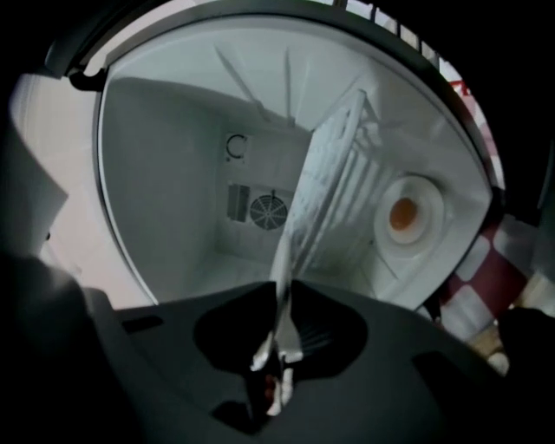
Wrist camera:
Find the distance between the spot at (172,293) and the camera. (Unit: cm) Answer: 18.2cm.
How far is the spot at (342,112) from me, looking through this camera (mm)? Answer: 84mm.
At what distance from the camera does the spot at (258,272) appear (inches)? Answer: 13.2in.
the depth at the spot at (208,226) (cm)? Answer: 29.1cm.
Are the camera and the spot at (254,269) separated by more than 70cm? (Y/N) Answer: N.
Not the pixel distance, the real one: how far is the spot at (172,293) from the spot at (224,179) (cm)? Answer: 24.9cm.
